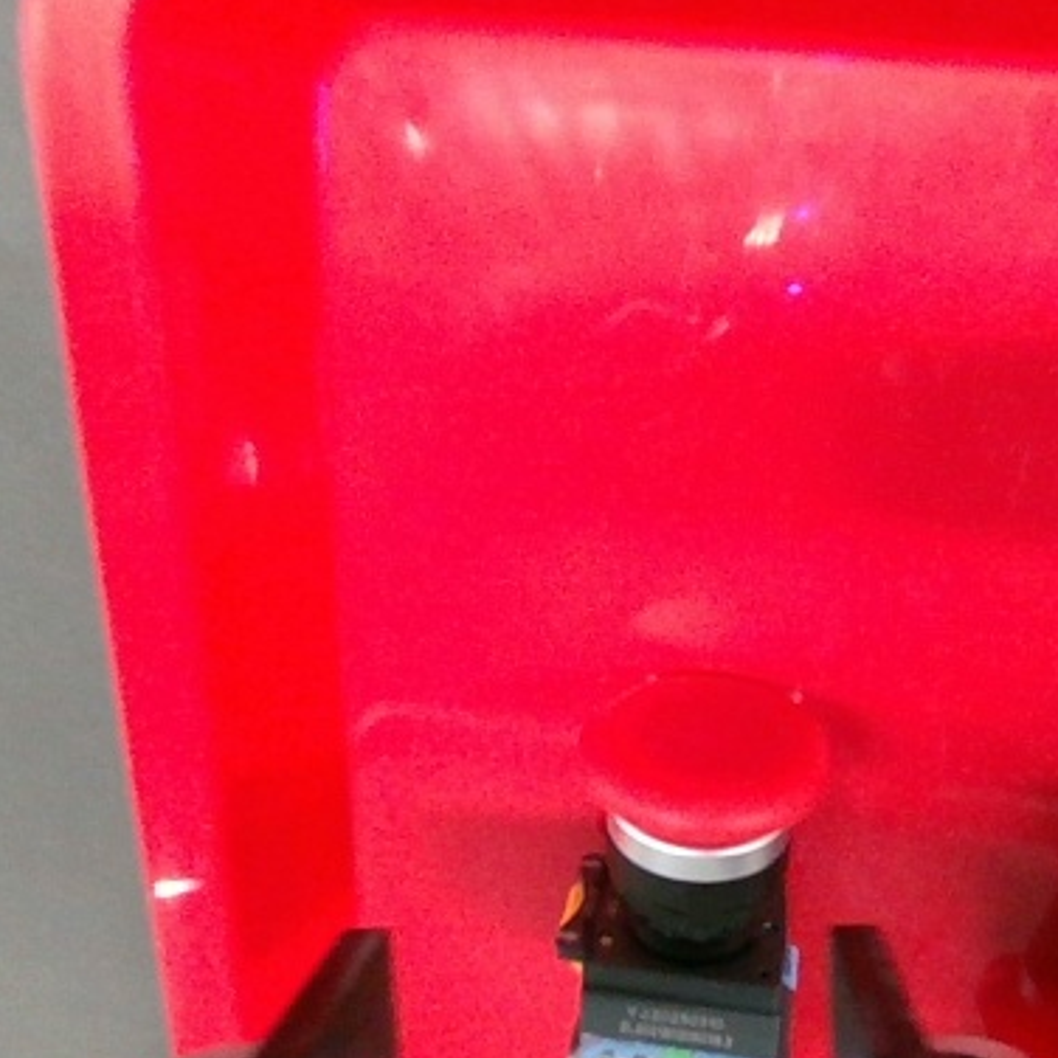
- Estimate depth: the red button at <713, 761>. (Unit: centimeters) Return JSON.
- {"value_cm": 16.5}
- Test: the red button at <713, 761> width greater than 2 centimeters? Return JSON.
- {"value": true}
